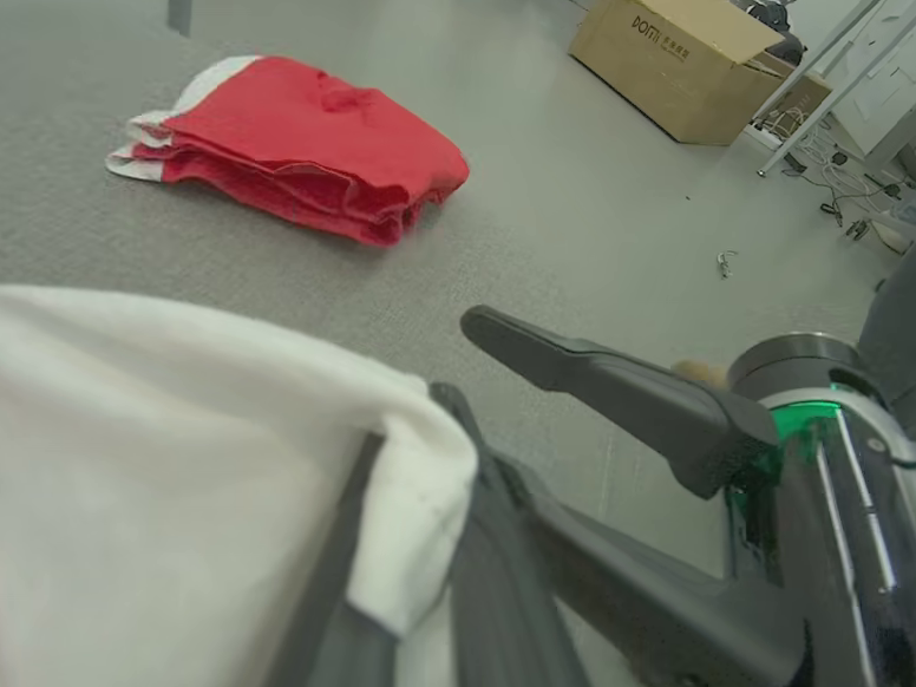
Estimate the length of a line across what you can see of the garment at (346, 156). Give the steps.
Physical size ≈ 16.2 cm
Opposite edges: (174, 108), (458, 187)
Apparent size = √((458 - 174)² + (187 - 108)²) = 295 px
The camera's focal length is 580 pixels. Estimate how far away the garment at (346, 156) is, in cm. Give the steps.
Depth = focal length · physical size / apparent size = 580 · 16.2 / 295 = 31.9 cm
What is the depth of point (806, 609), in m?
0.11
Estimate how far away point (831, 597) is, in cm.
10.4
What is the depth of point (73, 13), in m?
0.39
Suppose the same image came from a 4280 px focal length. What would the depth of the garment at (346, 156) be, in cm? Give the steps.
Depth = focal length · physical size / apparent size = 4280 · 16.2 / 295 = 235.0 cm
